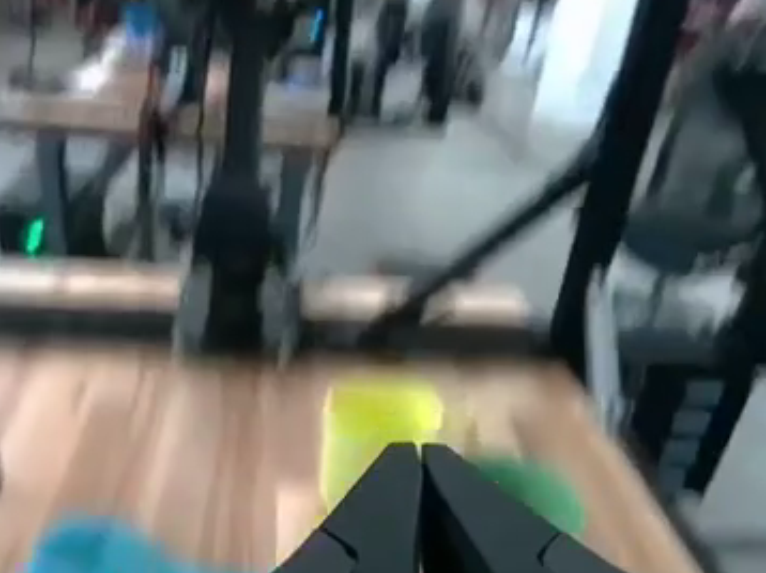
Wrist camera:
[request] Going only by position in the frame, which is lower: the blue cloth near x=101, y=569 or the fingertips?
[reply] In the frame, the blue cloth near x=101, y=569 appears lower than the fingertips.
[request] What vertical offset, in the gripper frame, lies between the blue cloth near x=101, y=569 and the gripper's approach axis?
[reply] I'd say 22 cm down.
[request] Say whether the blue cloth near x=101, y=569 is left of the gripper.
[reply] Yes
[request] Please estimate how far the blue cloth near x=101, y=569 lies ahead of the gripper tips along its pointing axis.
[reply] About 27 cm along the axis.
